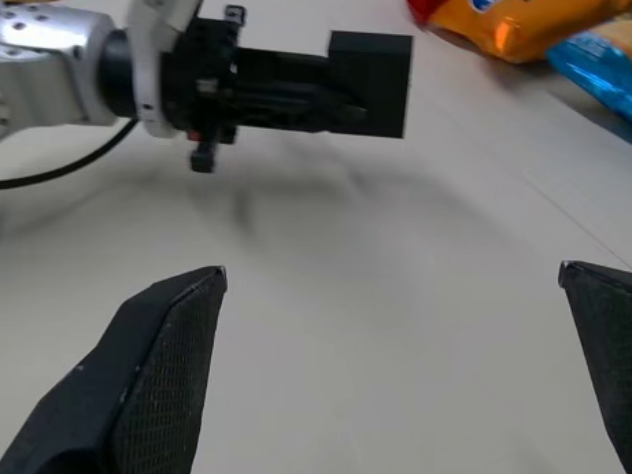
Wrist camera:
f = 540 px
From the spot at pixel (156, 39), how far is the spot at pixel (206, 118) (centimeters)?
4.5
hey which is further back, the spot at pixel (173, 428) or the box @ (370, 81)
box @ (370, 81)
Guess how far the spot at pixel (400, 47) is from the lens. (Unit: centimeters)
26.3
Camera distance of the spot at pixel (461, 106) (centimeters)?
41.8
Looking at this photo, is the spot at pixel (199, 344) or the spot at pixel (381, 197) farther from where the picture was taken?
spot at pixel (381, 197)
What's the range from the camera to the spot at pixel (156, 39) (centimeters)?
25.3
